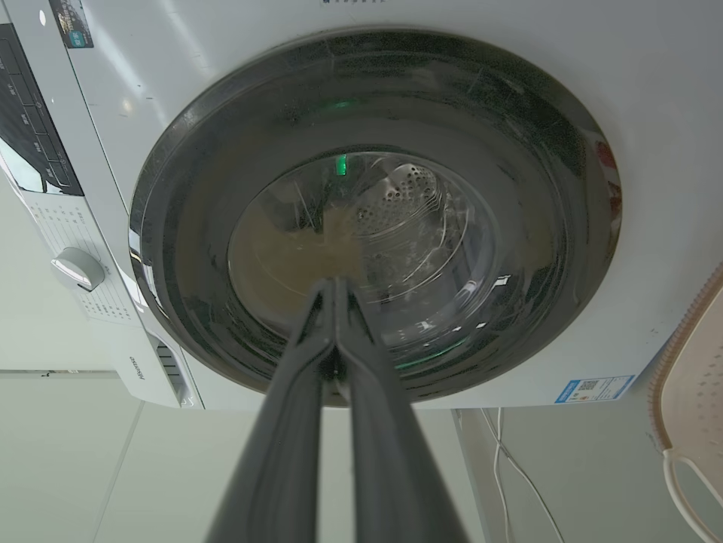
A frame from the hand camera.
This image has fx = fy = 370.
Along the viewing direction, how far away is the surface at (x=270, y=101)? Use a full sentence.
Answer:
The scene depth at the surface at (x=270, y=101) is 273 mm.
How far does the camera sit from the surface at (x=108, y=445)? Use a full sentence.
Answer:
The distance between the lens and the surface at (x=108, y=445) is 1070 mm.
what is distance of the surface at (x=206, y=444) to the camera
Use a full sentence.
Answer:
By my estimate, the surface at (x=206, y=444) is 1094 mm from the camera.
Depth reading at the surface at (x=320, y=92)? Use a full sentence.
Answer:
Along the camera's viewing axis, the surface at (x=320, y=92) is 271 mm out.
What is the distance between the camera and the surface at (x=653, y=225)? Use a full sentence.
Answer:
The surface at (x=653, y=225) appears at a camera distance of 436 mm.
